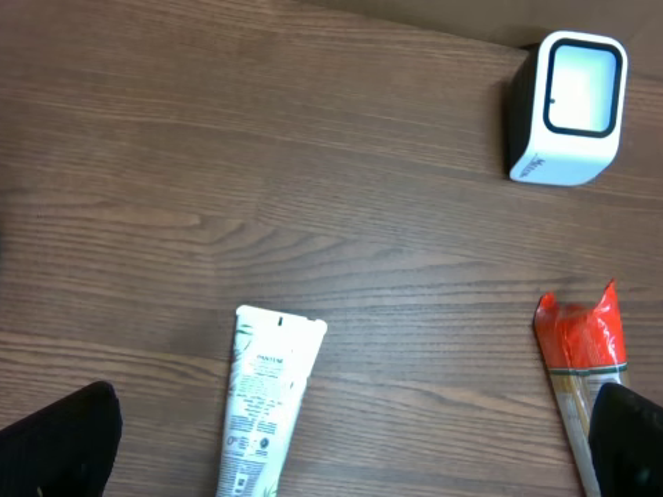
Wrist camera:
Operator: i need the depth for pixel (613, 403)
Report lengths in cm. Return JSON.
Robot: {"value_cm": 8.2}
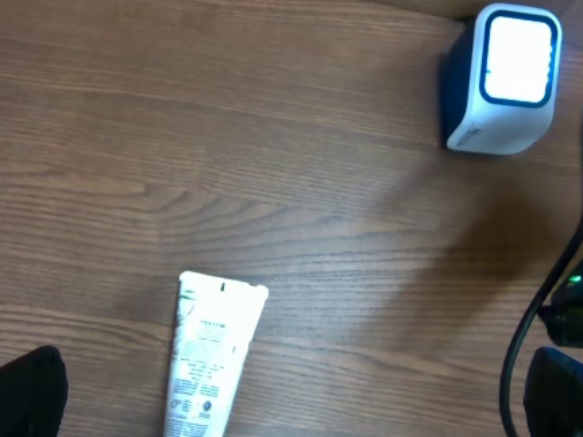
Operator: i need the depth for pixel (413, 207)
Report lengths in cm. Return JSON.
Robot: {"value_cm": 43.8}
